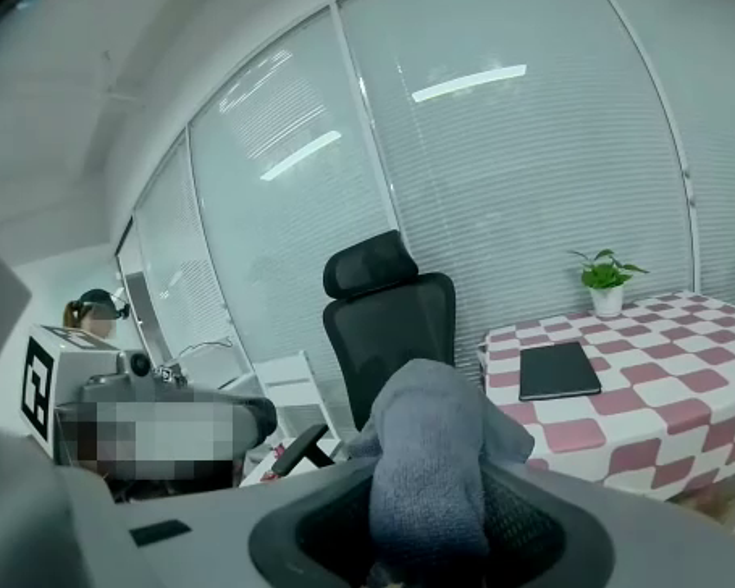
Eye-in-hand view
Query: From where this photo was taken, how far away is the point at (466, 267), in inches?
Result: 32.3 inches
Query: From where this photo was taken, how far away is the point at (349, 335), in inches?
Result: 36.0 inches
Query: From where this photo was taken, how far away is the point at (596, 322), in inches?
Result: 19.8 inches
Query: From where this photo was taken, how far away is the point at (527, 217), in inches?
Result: 27.5 inches
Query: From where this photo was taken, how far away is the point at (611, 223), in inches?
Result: 22.0 inches
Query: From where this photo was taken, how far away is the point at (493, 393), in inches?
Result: 16.1 inches
